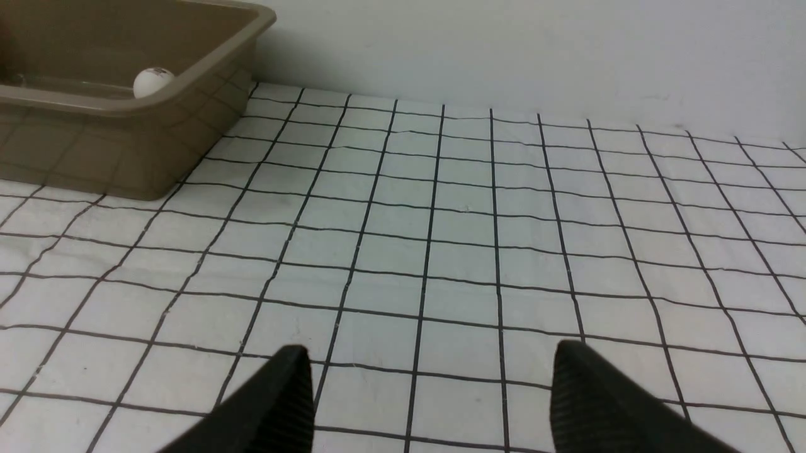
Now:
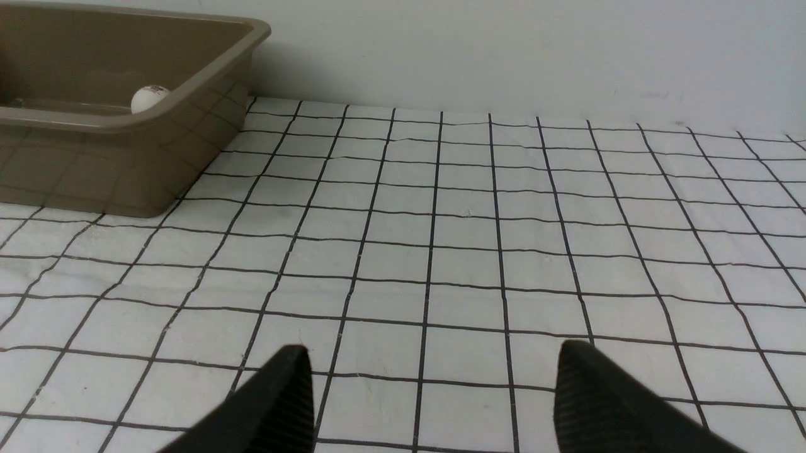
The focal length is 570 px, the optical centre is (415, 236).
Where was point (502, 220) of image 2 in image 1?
[500, 217]
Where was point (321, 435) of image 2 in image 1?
[317, 423]
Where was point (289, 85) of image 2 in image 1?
[292, 71]
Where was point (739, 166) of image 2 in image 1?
[735, 171]
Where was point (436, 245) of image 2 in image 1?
[433, 239]
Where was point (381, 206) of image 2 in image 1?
[381, 197]
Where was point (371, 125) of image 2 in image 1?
[373, 116]
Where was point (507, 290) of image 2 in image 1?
[502, 287]
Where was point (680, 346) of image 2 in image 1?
[669, 348]
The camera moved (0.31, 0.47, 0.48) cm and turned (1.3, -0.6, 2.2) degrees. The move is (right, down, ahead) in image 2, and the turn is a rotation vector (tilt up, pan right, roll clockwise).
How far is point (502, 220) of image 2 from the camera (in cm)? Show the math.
In image 1: (500, 217)
Lens distortion: small
Corrected for the turn = (500, 217) rotated by (-1.3, 0.6, -2.2) degrees = (506, 227)
Shift in y = 227 - 220 = 7 px, too small to triangulate
Depth by eye ~ 42.9 cm
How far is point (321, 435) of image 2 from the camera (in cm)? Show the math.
In image 1: (317, 423)
Lens distortion: small
Corrected for the turn = (317, 423) rotated by (-1.3, 0.6, -2.2) degrees = (330, 441)
Shift in x = 330 - 321 = 9 px, too small to triangulate
Depth by eye ~ 27.5 cm
